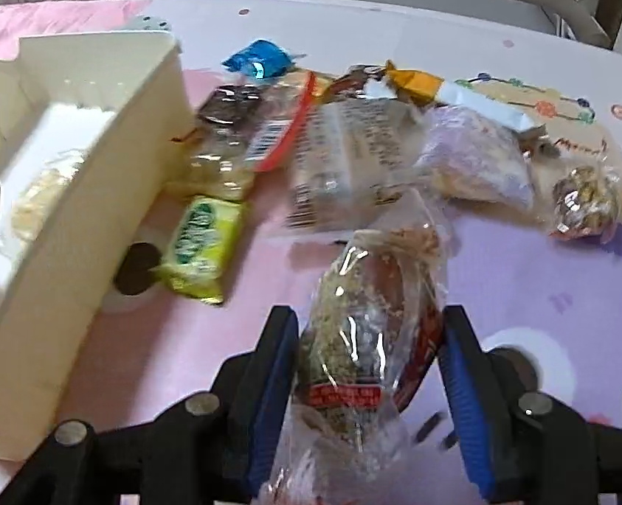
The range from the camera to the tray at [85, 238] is 24.7 cm.
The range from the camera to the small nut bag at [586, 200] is 24.8 cm.
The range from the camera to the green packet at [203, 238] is 27.9 cm.
